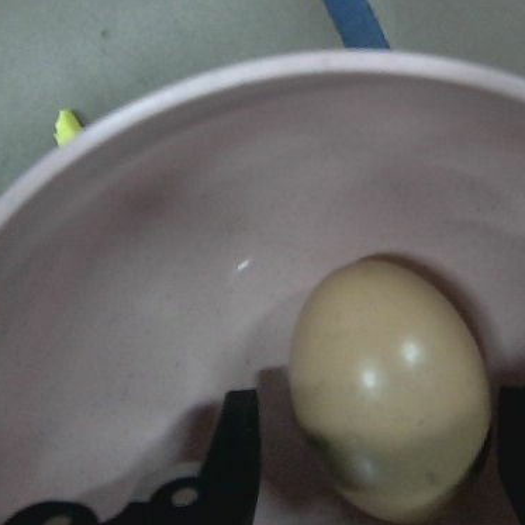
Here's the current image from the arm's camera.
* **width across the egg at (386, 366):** 4.3 centimetres
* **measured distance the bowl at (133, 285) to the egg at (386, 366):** 6.0 centimetres
